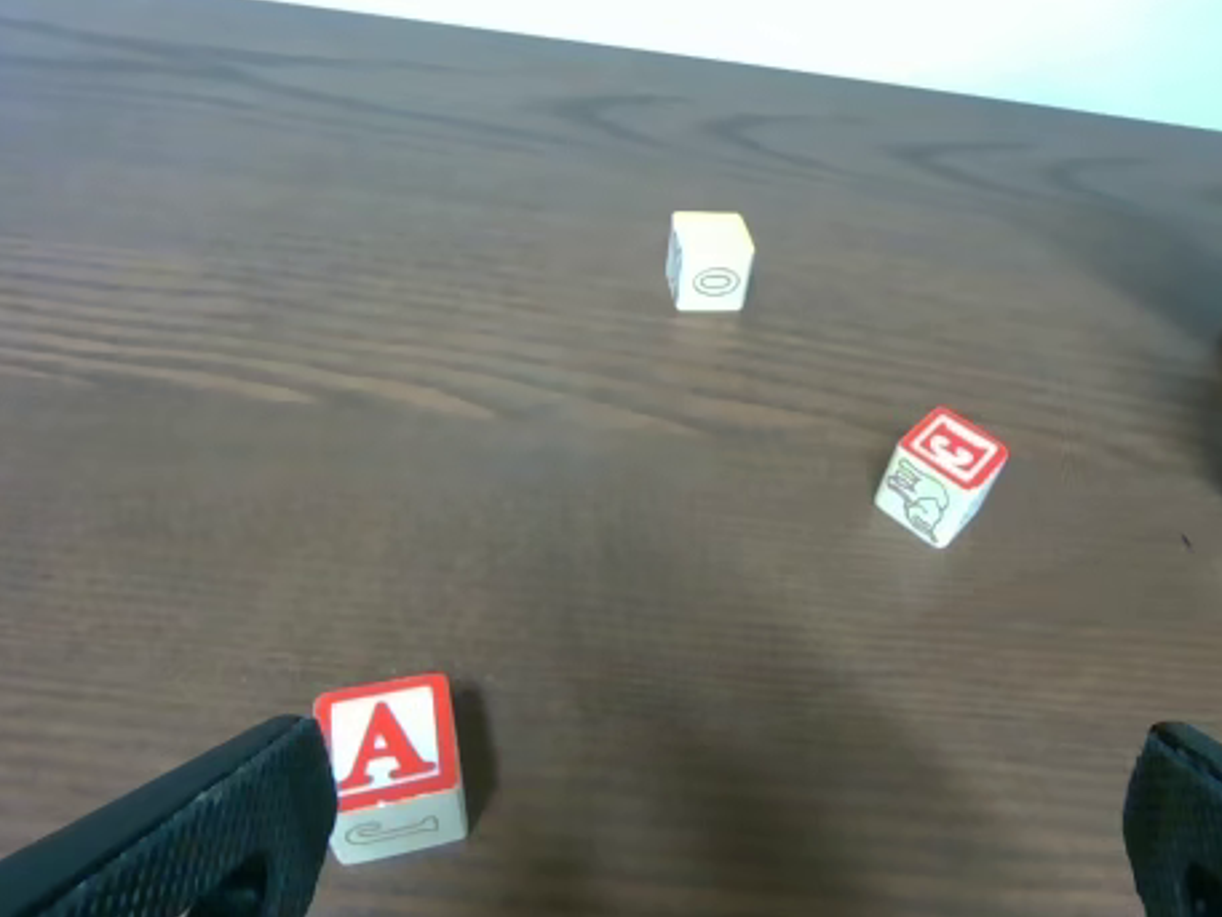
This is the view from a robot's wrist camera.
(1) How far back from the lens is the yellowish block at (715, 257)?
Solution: roughly 356 mm
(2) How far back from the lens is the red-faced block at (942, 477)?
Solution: roughly 283 mm
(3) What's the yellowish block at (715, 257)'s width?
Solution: roughly 36 mm
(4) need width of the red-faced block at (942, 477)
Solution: roughly 33 mm
